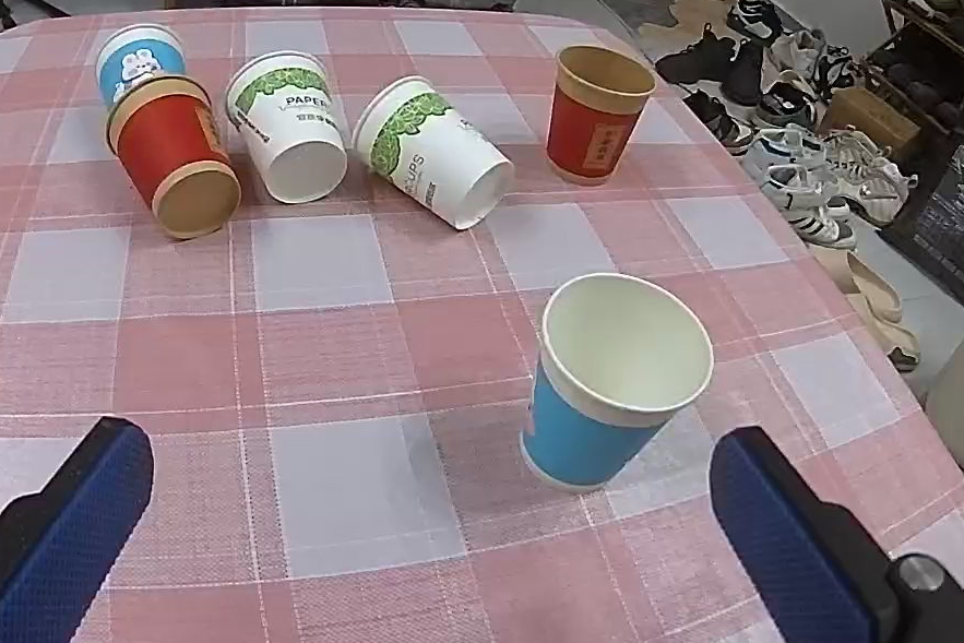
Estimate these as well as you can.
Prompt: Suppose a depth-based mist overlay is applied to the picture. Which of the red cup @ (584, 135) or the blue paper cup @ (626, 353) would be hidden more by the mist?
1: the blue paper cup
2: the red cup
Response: 2: the red cup

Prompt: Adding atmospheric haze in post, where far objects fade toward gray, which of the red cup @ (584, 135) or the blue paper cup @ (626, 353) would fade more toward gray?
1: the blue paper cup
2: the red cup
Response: 2: the red cup

